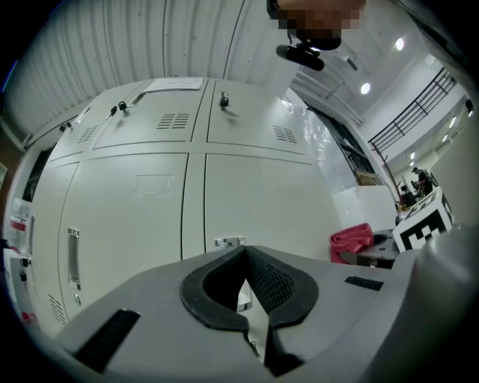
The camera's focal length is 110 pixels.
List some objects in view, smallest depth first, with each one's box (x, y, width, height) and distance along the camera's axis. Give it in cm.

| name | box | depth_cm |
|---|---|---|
| grey metal cabinet | [204, 154, 136, 106] | 19.3 |
| grey metal cabinet | [208, 80, 99, 75] | 28.9 |

